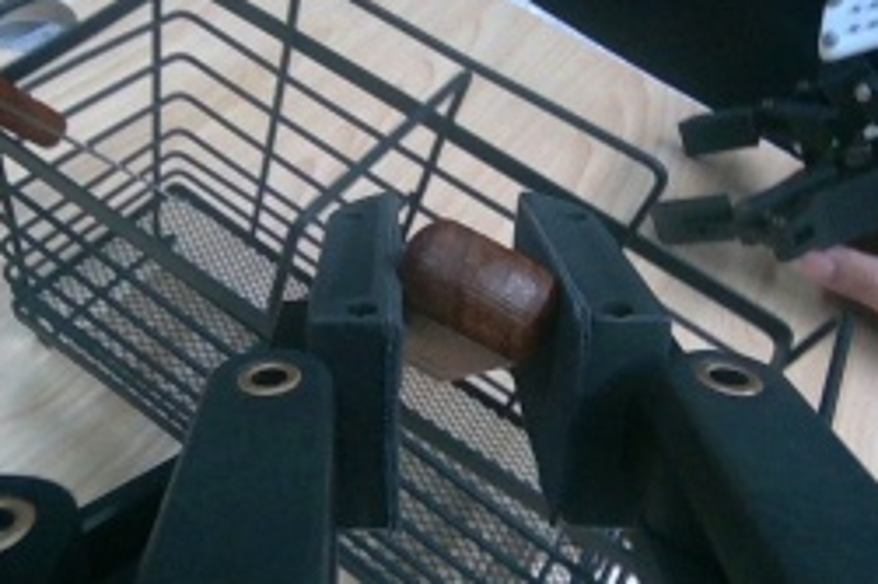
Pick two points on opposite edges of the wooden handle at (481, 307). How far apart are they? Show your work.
Physical size ≈ 1.5 cm
Opposite edges: (469, 231), (489, 351)
Size in pixels = √((489 − 469)² + (351 − 231)²) = 122 px
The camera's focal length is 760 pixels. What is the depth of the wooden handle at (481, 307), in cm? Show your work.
Distance from the camera = focal length × physical size / size in pixels = 760 × 1.5 / 122 = 9.3 cm
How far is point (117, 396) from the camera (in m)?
0.273
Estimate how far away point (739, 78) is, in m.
1.247
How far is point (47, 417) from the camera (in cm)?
26.2
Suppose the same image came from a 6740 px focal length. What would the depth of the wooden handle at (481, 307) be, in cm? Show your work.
Distance from the camera = focal length × physical size / size in pixels = 6740 × 1.5 / 122 = 82.9 cm
